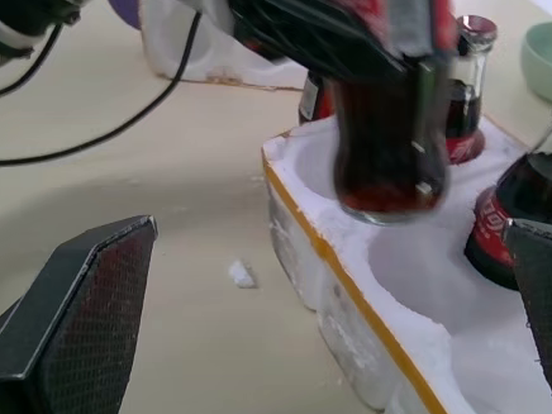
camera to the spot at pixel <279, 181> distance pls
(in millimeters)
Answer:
338
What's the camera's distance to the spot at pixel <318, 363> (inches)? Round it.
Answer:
14
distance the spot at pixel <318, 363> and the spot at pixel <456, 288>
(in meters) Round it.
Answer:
0.11
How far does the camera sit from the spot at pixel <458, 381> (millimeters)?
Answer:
251
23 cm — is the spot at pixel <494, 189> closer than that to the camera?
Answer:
No
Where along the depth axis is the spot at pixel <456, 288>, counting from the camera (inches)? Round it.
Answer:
12
